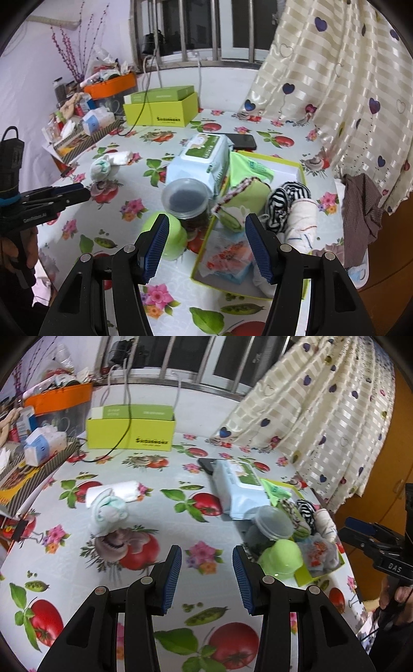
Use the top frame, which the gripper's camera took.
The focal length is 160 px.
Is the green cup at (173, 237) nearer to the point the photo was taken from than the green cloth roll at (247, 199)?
yes
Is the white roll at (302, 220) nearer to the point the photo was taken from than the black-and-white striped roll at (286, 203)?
yes
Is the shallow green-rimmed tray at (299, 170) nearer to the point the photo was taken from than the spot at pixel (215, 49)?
yes
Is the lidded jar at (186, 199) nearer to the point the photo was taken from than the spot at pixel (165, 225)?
no
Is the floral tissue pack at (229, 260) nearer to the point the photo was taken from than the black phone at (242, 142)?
yes
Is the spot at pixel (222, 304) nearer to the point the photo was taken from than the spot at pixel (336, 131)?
yes
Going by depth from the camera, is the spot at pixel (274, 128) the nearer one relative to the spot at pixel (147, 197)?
no
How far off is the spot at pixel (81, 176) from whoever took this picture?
36.3 centimetres
